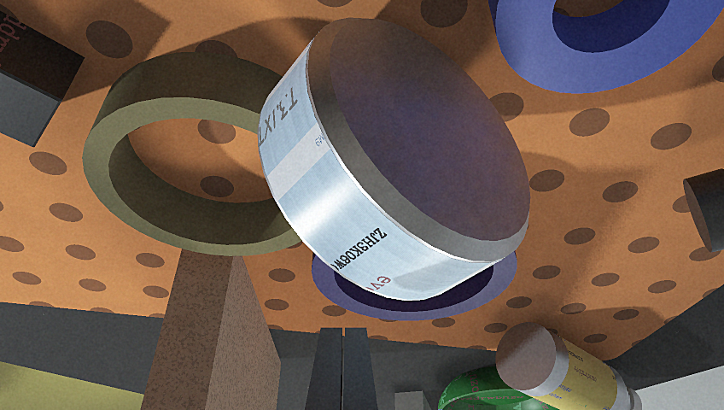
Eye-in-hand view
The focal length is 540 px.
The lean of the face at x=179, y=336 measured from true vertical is 0°.
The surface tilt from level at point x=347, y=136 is 63°.
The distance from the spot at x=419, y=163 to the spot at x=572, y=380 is 26 cm.
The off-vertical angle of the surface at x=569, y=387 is 53°.
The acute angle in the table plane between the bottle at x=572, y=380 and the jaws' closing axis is 43°.
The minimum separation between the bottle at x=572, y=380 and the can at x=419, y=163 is 17 cm.
